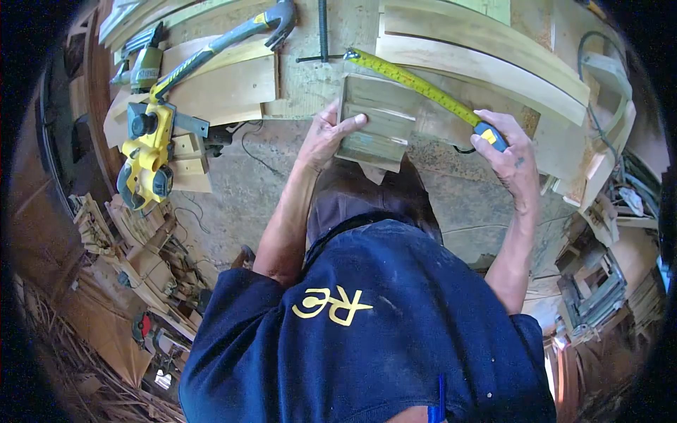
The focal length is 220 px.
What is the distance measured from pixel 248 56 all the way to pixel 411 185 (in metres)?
0.585

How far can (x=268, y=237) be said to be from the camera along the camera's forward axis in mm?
354

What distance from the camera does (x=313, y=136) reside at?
337 mm

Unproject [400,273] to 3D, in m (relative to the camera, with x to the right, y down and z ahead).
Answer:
(0.066, 0.060, 0.240)

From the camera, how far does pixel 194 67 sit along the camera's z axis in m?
0.253

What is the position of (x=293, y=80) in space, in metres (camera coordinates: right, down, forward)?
(-0.091, -0.261, 0.333)

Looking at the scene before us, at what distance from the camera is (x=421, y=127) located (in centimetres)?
36.5

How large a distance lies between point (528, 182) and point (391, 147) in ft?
0.755

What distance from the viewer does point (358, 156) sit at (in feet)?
1.295

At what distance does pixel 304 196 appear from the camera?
37.0cm

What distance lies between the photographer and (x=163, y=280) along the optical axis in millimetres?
1518

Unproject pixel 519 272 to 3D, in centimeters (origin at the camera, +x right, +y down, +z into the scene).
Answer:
(27.6, 8.0, 24.9)

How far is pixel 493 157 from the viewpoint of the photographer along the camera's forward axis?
0.238 m

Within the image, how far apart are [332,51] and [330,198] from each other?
0.349 m

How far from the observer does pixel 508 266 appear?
10.37 inches

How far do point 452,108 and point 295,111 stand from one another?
11.13 inches
